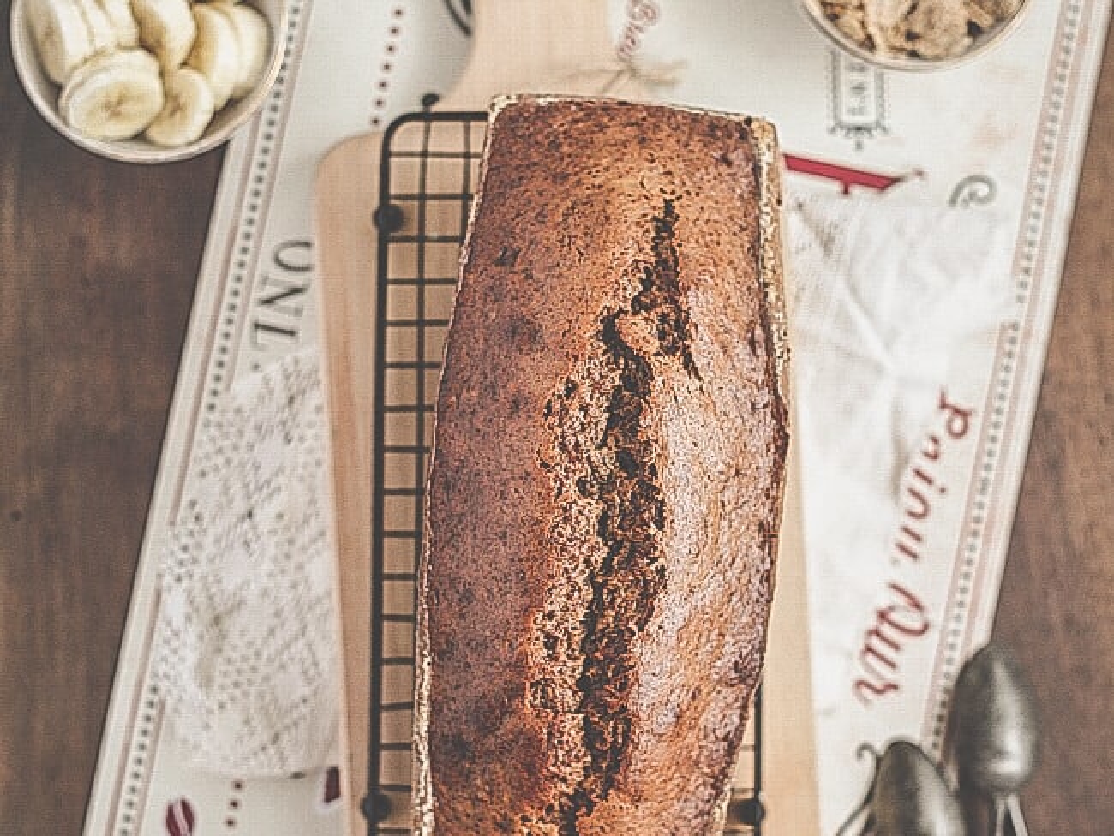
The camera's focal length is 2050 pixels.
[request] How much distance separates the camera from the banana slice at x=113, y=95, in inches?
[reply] About 26.0 in from the camera.
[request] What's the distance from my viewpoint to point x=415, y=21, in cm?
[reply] Somewhere near 72.1 cm.
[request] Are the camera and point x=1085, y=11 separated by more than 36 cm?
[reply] yes
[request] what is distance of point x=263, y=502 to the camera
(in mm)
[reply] Maybe 714 mm.
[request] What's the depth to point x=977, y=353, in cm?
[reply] Its depth is about 72.9 cm.
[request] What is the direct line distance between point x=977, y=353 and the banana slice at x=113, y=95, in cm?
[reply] Close to 31.2 cm.
